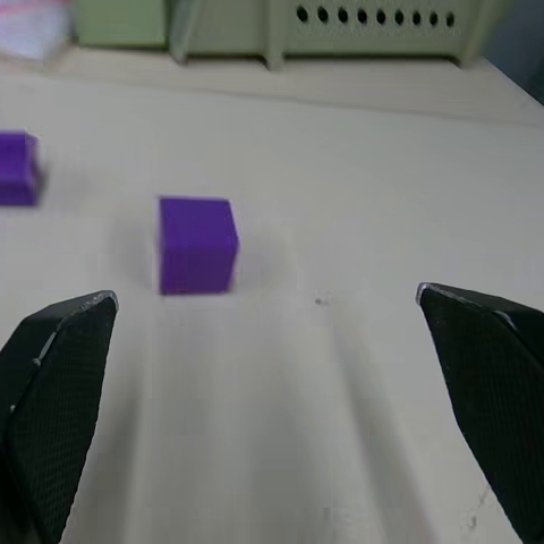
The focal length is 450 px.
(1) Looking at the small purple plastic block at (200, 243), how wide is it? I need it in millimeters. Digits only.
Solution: 28
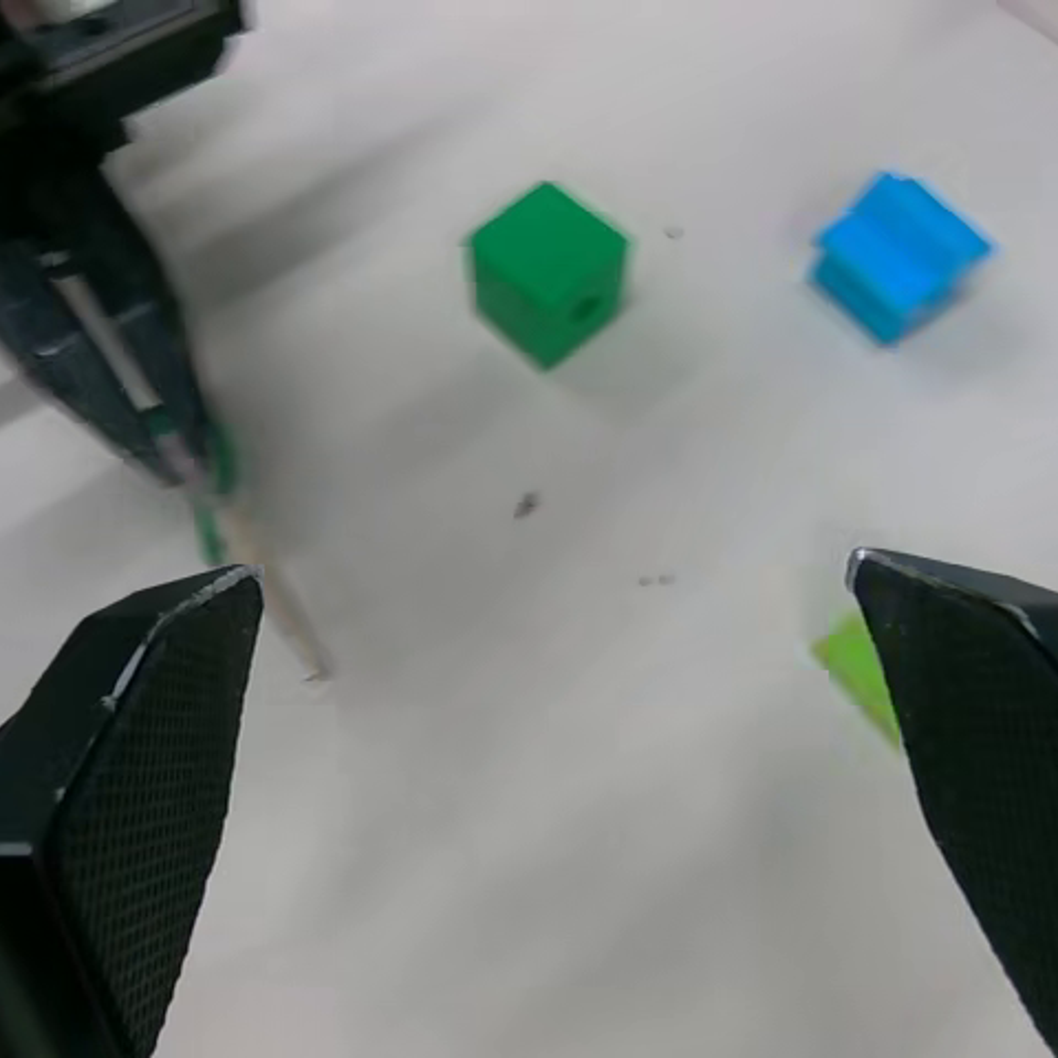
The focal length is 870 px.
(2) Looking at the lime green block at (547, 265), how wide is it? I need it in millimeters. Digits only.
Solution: 38
